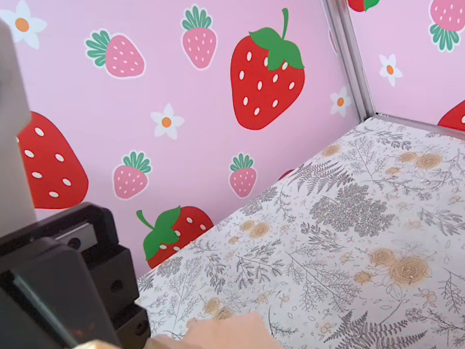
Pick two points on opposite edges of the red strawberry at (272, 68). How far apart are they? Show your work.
Physical size ≈ 16.0 cm
Opposite edges: (230, 76), (302, 64)
Size in pixels = √((302 − 230)² + (76 − 64)²) = 73 px
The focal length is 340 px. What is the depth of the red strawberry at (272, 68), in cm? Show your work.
Distance from the camera = focal length × physical size / size in pixels = 340 × 16.0 / 73 = 74.5 cm
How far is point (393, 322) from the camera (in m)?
0.377
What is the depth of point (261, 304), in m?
0.489
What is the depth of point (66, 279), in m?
0.110
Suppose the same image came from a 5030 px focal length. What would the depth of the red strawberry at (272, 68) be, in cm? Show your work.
Distance from the camera = focal length × physical size / size in pixels = 5030 × 16.0 / 73 = 1102.5 cm
